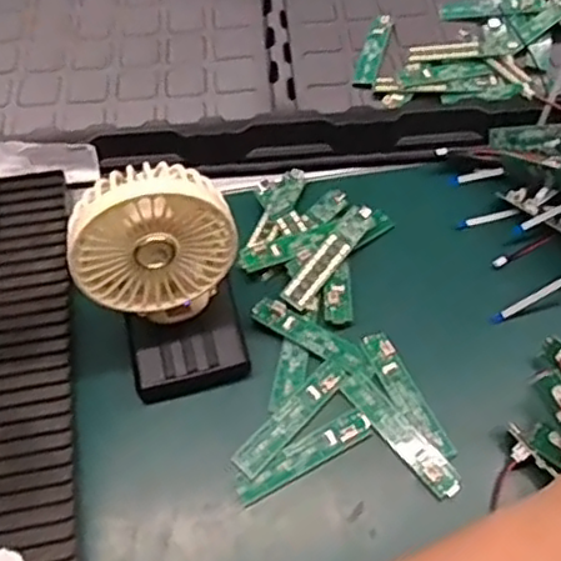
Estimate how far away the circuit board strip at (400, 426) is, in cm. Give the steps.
Opposite edges: (344, 372), (456, 494)
Physical size ≈ 9.6 cm
Size in the image = √((456 − 344)² + (494 − 372)²) = 166 px
Focal length ≈ 750 px
Distance from the camera = focal length × physical size / size in the image = 750 × 9.6 / 166 = 43.4 cm
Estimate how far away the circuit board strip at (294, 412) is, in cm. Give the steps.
Opposite edges: (341, 367), (238, 471)
Physical size ≈ 8.7 cm
Size in the image = √((341 − 238)² + (471 − 367)²) = 146 px
Distance from the camera = focal length × physical size / size in the image = 750 × 8.7 / 146 = 44.7 cm
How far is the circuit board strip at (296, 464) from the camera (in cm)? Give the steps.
Opposite edges: (238, 494), (367, 418)
Physical size ≈ 8.6 cm
Size in the image = √((367 − 238)² + (494 − 418)²) = 150 px
Distance from the camera = focal length × physical size / size in the image = 750 × 8.6 / 150 = 43.0 cm
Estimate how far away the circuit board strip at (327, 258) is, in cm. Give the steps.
Opposite edges: (365, 205), (292, 307)
Physical size ≈ 8.3 cm
Size in the image = √((365 − 292)² + (307 − 205)²) = 125 px
Distance from the camera = focal length × physical size / size in the image = 750 × 8.3 / 125 = 49.8 cm
